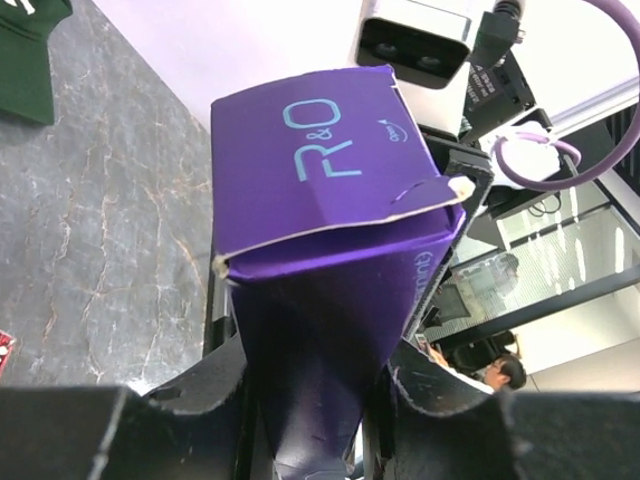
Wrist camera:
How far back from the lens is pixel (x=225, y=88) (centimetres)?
Pixel (x=225, y=88) has a depth from the camera of 72.3 cm.

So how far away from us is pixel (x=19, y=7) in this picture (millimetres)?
Measured from the camera, pixel (x=19, y=7) is 349 mm away.

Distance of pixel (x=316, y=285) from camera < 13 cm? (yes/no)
yes

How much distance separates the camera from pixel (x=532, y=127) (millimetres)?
The z-distance from the camera to pixel (x=532, y=127) is 478 mm.

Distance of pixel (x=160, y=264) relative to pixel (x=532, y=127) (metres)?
The distance separating pixel (x=532, y=127) and pixel (x=160, y=264) is roughly 0.432 m.

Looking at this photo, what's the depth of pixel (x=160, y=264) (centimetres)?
In camera coordinates, pixel (x=160, y=264) has a depth of 47.0 cm.

